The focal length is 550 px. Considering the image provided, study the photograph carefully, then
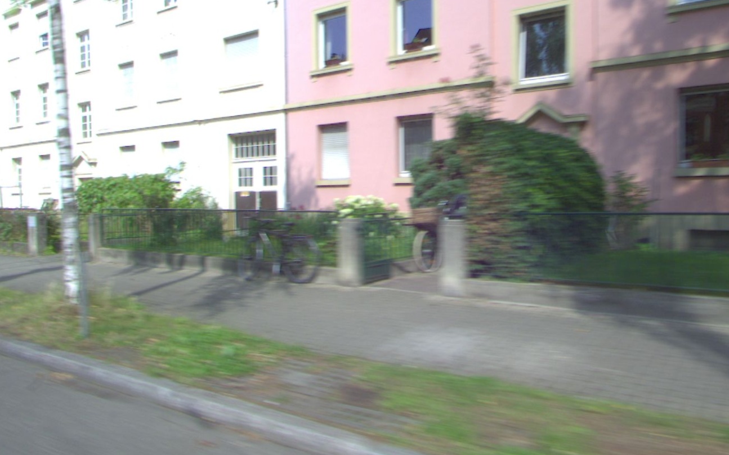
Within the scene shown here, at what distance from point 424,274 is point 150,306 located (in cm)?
435

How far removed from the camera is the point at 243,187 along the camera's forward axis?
19.2 metres

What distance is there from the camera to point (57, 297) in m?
7.47

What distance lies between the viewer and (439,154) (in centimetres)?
1265

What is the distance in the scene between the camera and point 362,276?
8.44m

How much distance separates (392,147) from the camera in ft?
49.4

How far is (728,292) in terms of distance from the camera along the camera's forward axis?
19.0 feet

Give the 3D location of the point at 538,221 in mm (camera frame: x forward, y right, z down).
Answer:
(6947, 2228, -73)

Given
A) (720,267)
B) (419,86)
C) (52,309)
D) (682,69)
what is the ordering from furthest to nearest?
1. (419,86)
2. (682,69)
3. (720,267)
4. (52,309)

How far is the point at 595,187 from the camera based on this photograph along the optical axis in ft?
30.2

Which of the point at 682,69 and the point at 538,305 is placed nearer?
the point at 538,305

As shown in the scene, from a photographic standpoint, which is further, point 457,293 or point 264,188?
point 264,188

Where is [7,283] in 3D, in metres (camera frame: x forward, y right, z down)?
(10.23, -6.31, 0.94)

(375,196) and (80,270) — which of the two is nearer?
(80,270)

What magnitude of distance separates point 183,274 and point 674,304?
26.8 ft

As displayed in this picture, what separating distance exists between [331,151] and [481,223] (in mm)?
10034

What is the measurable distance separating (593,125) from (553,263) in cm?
593

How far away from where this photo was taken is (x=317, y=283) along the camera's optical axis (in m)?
8.85

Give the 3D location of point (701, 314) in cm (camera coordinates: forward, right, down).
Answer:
(563, 352, 87)

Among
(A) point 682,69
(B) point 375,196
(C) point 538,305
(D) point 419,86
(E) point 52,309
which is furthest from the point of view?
(B) point 375,196

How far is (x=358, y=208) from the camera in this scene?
14.0 m

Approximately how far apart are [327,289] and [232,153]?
39.1 ft

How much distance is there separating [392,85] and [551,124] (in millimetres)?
4591
